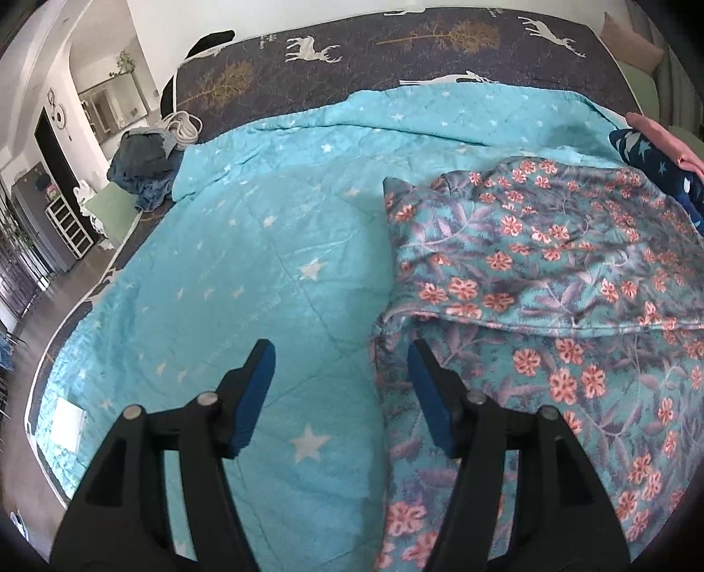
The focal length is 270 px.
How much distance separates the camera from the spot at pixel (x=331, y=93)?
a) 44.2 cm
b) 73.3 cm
b) 73.3 cm
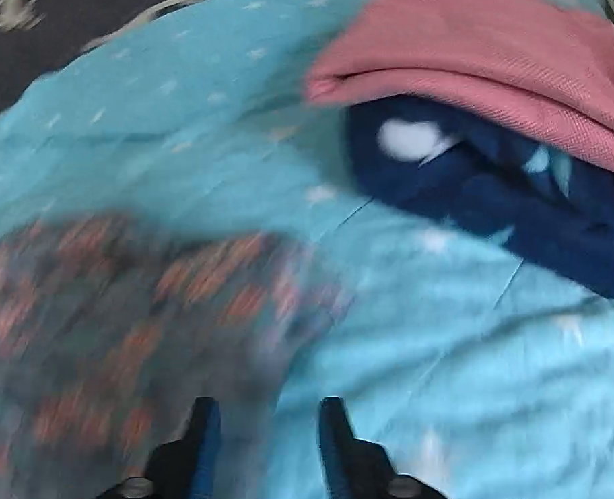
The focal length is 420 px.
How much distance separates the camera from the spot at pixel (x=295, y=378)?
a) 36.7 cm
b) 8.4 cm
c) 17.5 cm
c) 17.5 cm
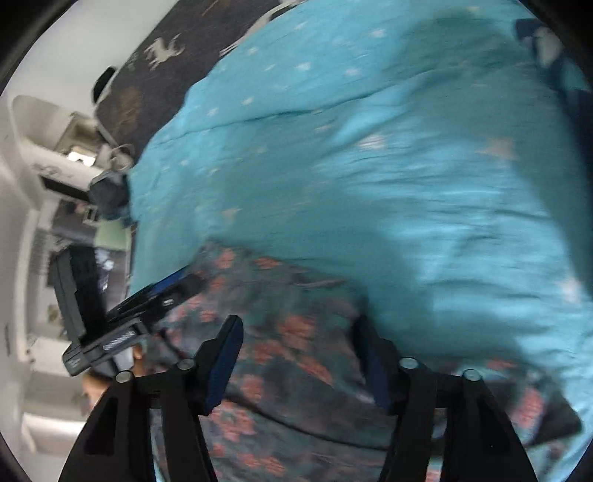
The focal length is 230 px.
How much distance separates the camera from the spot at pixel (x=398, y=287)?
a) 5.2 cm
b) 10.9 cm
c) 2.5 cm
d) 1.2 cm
b) 10.9 cm
